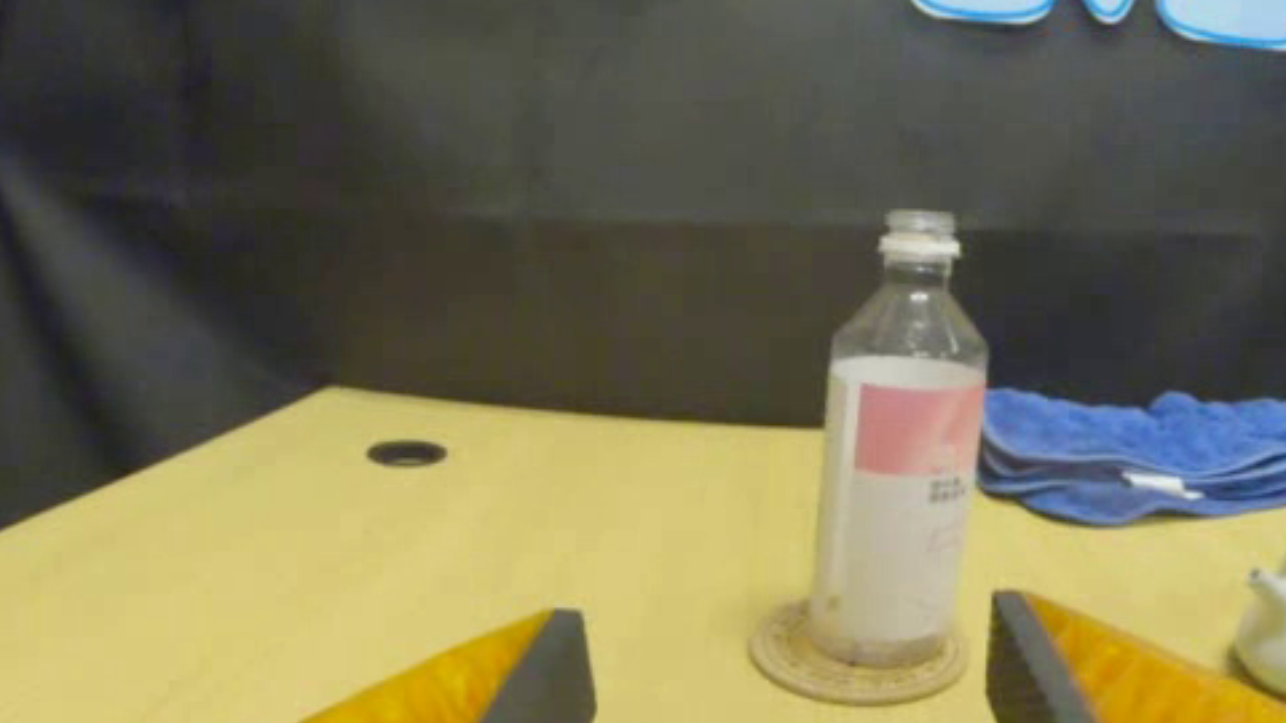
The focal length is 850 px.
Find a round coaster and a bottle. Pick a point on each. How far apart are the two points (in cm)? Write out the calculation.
Round coaster: at (786, 654), depth ≈ 32.5 cm
Bottle: at (906, 354), depth ≈ 30.4 cm
Offset across the image ≈ 15.8 cm
Depth offset = 32.5 - 30.4 = 2.1 cm
Distance = √(offset across the image² + depth offset²) = √(15.8² + 2.1²) = 15.9 cm
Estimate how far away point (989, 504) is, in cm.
52.3
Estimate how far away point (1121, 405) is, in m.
0.676
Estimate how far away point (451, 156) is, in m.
0.652
